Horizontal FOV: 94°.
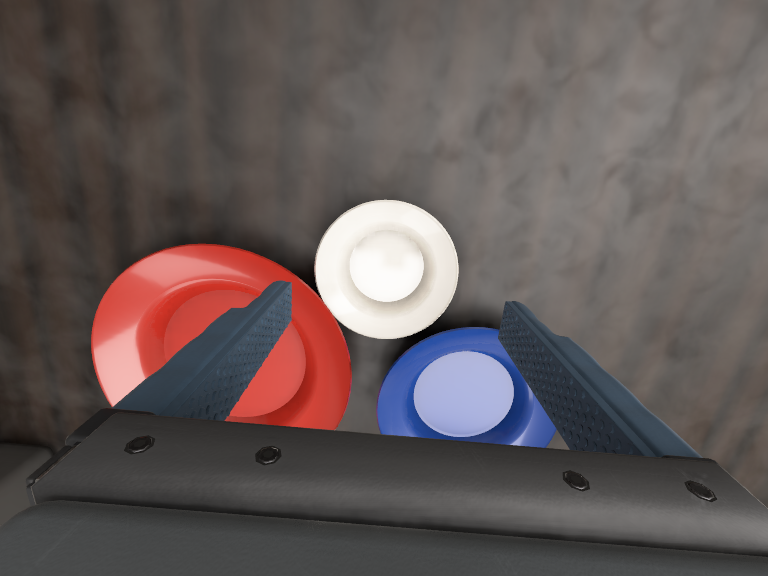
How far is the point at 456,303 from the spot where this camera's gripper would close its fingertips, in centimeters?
8.8

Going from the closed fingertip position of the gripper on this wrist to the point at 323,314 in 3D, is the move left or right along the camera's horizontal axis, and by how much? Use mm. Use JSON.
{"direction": "left", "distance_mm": 51}

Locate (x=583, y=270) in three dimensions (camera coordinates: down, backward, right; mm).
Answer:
(-13, -270, 150)

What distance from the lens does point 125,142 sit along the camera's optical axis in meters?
0.250

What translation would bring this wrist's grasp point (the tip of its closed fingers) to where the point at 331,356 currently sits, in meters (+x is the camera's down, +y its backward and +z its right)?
(0.038, -0.062, -0.047)

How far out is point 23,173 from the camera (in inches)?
10.14

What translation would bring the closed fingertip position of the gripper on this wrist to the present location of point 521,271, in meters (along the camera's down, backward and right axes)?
(-0.026, -0.063, 0.097)

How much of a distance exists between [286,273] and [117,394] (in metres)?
0.174

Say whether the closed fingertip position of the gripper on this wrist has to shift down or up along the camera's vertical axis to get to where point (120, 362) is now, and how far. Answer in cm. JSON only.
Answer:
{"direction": "down", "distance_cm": 4.4}

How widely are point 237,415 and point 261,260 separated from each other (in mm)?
151

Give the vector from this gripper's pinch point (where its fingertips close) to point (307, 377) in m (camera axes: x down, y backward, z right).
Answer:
(0.060, -0.084, -0.070)

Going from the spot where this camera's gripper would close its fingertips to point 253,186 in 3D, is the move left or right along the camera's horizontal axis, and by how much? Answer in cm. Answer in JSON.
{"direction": "left", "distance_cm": 10.1}

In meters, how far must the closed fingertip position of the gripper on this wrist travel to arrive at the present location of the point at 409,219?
0.068

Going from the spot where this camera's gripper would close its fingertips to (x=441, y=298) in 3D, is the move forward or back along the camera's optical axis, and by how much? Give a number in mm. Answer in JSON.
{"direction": "forward", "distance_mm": 48}

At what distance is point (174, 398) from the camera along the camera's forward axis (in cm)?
9.8

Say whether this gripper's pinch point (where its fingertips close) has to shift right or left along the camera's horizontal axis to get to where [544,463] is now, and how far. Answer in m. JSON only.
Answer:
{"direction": "right", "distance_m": 0.025}

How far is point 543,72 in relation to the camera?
23.1 centimetres

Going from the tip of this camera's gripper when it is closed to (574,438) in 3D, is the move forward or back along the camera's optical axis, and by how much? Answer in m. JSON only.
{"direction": "back", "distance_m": 0.084}

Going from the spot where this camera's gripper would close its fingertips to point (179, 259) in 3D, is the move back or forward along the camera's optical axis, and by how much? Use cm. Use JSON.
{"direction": "forward", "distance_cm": 4.0}

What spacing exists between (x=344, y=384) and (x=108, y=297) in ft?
0.591
